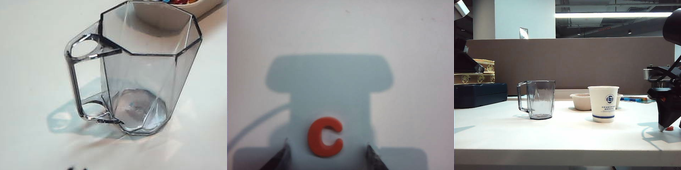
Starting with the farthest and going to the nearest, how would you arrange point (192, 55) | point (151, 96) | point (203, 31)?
point (203, 31) → point (151, 96) → point (192, 55)

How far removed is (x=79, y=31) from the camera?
0.389 m

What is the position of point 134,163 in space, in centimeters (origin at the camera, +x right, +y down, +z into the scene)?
(1.8, 6.7, 25.2)

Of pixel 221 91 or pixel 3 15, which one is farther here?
pixel 3 15

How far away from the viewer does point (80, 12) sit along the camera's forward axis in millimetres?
425

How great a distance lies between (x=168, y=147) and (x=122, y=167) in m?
0.046

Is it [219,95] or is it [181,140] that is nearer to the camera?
[181,140]

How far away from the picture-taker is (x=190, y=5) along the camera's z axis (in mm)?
348

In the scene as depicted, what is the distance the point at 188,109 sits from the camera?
0.296 m

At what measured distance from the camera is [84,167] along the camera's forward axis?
0.813 feet

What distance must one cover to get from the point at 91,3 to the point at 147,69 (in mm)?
274

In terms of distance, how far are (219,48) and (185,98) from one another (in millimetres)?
107

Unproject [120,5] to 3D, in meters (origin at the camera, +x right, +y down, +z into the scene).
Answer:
(0.006, -0.067, 0.240)

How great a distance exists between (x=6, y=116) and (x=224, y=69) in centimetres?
24.8

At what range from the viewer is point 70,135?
270 millimetres

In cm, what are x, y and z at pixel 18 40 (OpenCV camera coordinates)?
(-12.6, -6.0, 37.2)

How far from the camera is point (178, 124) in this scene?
28.3 cm

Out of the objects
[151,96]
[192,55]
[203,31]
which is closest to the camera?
[192,55]

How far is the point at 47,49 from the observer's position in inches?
14.14

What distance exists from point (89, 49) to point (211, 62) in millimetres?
150

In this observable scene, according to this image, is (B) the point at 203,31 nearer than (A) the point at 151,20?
No

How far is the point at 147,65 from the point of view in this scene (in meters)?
0.202

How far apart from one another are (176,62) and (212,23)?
242 millimetres
